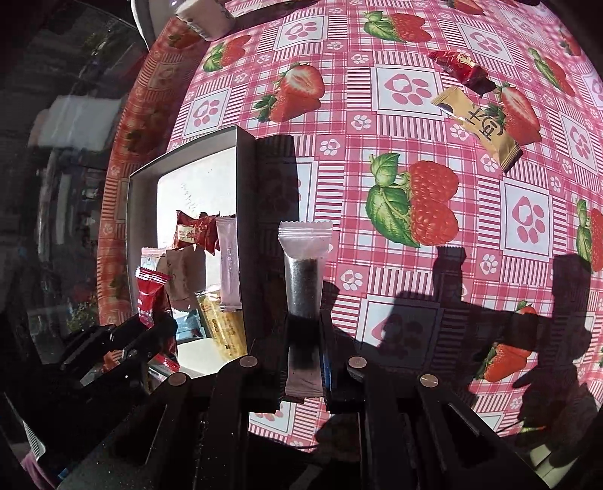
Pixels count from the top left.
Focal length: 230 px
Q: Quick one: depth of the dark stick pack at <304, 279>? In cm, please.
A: 9.9 cm
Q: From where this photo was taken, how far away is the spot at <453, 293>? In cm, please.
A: 17.4 cm
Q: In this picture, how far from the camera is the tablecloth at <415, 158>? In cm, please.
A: 17.4 cm
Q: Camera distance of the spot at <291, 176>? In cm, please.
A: 21.0 cm
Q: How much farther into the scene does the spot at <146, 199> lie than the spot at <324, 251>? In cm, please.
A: 17.6 cm
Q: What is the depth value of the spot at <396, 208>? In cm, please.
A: 18.3 cm
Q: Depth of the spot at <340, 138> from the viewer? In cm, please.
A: 19.3 cm
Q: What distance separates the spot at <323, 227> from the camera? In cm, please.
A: 9.9 cm
